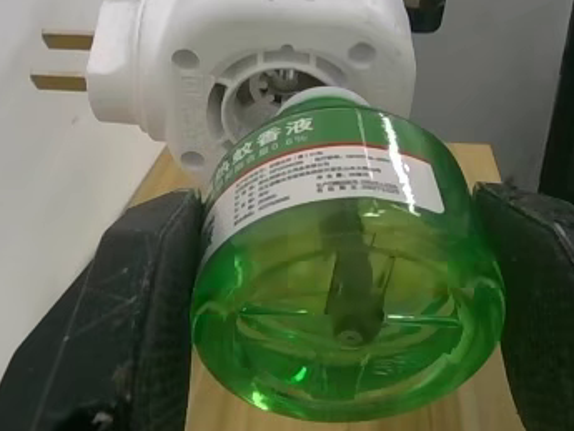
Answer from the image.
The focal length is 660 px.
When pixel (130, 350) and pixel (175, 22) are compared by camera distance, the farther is pixel (175, 22).
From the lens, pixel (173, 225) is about 0.082 m away.
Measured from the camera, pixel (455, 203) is 0.086 m away.
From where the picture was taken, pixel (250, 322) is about 0.087 m away.
